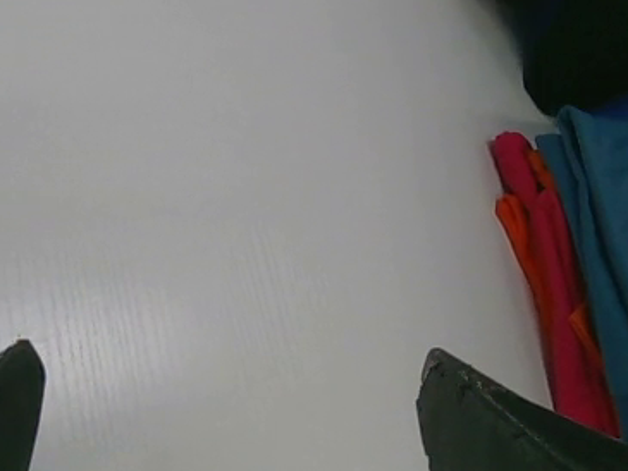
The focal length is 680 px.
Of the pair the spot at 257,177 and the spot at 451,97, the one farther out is the spot at 451,97.
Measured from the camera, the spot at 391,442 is 0.35 m away.
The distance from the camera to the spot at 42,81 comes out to 0.27 m.
